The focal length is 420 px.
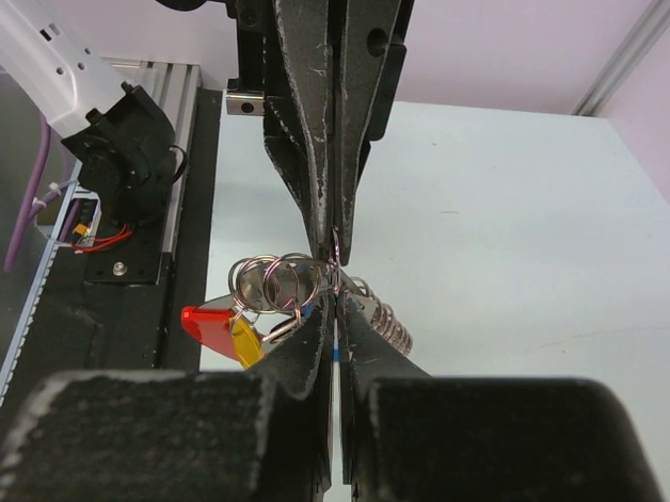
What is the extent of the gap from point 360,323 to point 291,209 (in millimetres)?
432

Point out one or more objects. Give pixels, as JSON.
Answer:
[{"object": "silver coil", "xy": [385, 316]}, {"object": "thin silver keyring", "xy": [335, 252]}, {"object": "red tag", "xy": [208, 322]}, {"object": "yellow tag", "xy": [246, 338]}]

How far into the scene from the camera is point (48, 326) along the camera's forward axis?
39.4cm

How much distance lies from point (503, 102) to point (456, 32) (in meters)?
0.18

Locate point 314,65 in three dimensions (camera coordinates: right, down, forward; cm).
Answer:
(-0.7, -6.6, 14.9)

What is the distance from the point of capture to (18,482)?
0.098 ft

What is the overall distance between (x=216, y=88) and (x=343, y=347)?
0.71m

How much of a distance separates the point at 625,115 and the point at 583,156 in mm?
133

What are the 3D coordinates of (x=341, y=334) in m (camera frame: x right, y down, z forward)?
(0.002, 0.021, 0.104)

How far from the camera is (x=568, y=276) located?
1.766 feet

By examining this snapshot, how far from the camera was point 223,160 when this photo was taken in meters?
0.57

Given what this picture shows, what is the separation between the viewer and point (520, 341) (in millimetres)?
470

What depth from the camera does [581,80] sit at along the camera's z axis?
29.37 inches

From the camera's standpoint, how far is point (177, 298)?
0.44 meters

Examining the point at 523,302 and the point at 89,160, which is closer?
the point at 89,160

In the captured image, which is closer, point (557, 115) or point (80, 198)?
point (80, 198)

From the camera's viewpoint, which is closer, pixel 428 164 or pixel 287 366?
pixel 287 366

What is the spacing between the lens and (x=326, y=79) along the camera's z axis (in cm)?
15.0
